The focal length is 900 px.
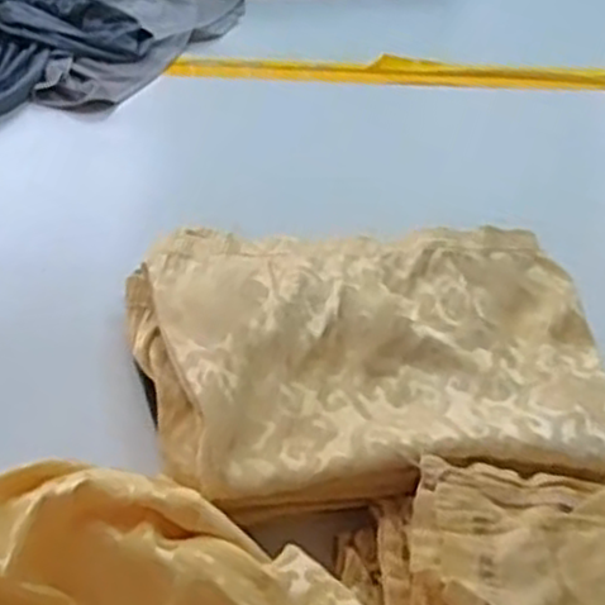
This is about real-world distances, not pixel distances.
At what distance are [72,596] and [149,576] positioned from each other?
62mm

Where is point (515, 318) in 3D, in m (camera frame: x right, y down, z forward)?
(0.195, 0.010, 0.885)

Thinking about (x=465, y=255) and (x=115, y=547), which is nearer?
(x=115, y=547)

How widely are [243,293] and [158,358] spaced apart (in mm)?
98

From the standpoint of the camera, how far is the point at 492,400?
2.638 feet

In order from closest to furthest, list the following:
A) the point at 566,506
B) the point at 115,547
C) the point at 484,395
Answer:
the point at 115,547
the point at 566,506
the point at 484,395

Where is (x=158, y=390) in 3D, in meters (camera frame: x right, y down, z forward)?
(-0.125, 0.074, 0.789)

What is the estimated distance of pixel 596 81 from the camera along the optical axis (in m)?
1.548

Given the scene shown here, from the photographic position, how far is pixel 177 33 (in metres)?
1.335

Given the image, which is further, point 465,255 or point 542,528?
point 465,255

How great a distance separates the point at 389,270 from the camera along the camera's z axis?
86.9 cm

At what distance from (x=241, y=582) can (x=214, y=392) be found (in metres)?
0.145

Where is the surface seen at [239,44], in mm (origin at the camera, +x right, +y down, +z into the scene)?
(-100, -419, 1419)

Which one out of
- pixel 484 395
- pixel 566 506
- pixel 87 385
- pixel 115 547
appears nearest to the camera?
pixel 115 547

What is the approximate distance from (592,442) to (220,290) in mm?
321

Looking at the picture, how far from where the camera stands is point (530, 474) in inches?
29.60

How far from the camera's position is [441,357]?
2.704 feet

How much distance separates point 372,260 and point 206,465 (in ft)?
0.893

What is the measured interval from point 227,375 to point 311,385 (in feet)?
0.244

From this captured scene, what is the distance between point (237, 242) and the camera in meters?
0.872

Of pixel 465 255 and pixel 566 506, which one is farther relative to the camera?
pixel 465 255

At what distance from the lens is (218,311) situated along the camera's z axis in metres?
0.779

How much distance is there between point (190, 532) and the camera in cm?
65.8
